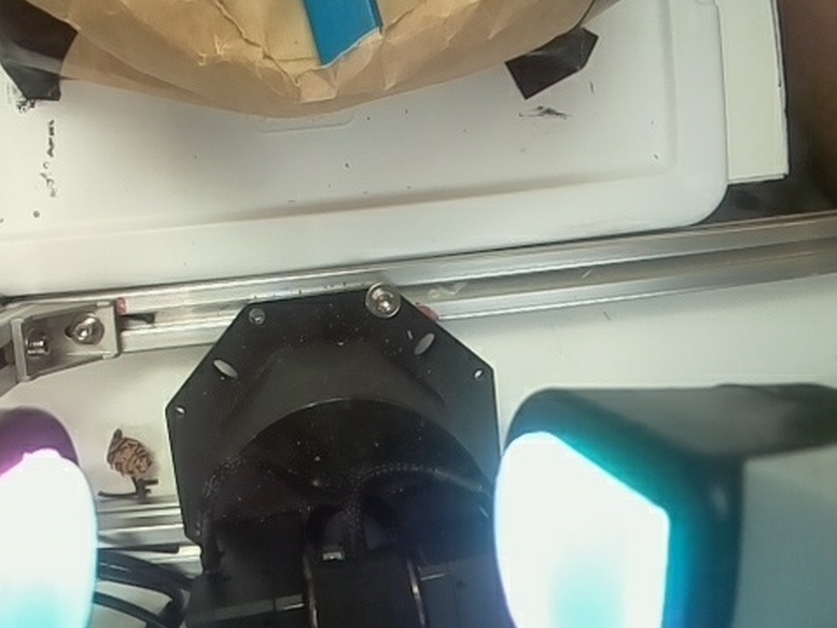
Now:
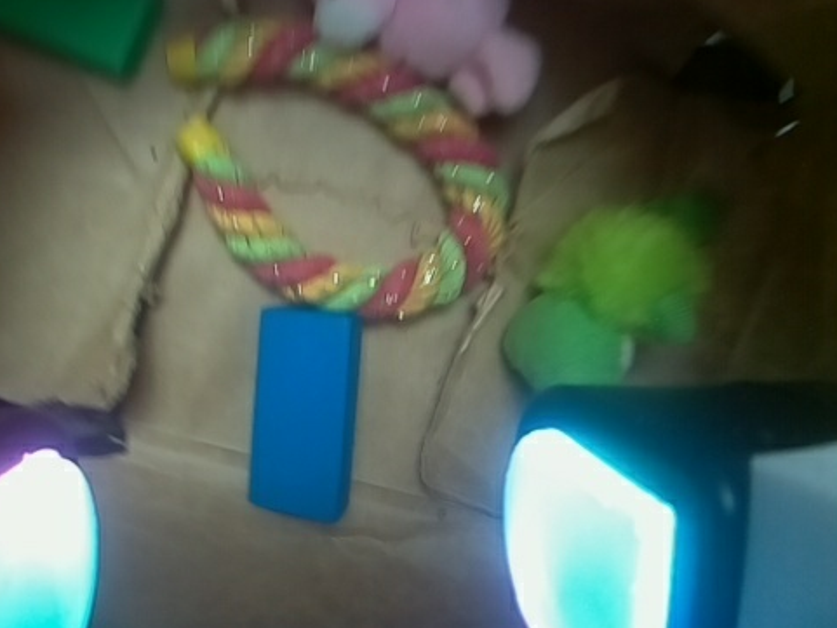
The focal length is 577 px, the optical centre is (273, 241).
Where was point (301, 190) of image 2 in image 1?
out of view
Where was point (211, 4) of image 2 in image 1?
out of view
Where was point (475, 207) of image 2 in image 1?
out of view
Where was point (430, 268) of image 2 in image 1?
out of view
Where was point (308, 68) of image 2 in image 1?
out of view
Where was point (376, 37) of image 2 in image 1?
out of view
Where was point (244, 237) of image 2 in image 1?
out of view
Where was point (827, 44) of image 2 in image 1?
out of view
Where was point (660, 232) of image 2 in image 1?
out of view
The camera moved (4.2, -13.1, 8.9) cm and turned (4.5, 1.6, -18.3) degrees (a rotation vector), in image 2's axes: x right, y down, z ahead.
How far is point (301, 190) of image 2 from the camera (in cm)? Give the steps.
Match in image 1: out of view, so can't triangulate
Depth: about 19.3 cm
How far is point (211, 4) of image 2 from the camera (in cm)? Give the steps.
Match in image 1: out of view, so can't triangulate
Depth: about 18.6 cm
